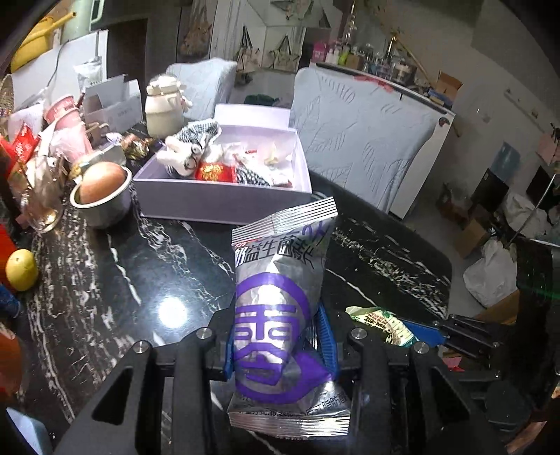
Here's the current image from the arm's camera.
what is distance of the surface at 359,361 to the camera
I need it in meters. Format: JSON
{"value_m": 0.064}
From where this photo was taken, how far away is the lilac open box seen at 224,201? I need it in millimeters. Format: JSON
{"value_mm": 239}
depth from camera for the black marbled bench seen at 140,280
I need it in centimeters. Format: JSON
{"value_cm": 18.8}
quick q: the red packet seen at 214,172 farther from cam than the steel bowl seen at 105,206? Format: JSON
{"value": true}
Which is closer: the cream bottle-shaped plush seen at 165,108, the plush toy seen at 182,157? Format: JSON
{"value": "plush toy"}
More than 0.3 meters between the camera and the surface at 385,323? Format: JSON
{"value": false}
